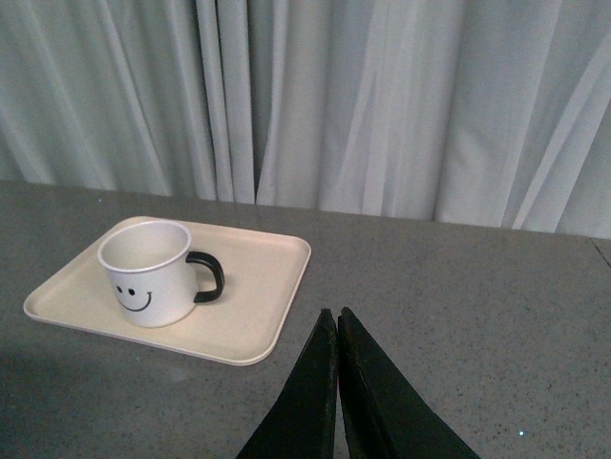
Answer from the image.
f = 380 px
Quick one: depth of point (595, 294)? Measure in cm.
46.4 cm
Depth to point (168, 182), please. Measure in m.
0.699 m
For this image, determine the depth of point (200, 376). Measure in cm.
36.7 cm
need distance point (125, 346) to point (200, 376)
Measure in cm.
9.6 cm
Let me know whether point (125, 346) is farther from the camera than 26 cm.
Yes
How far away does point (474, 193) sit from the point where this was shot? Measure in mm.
558 mm
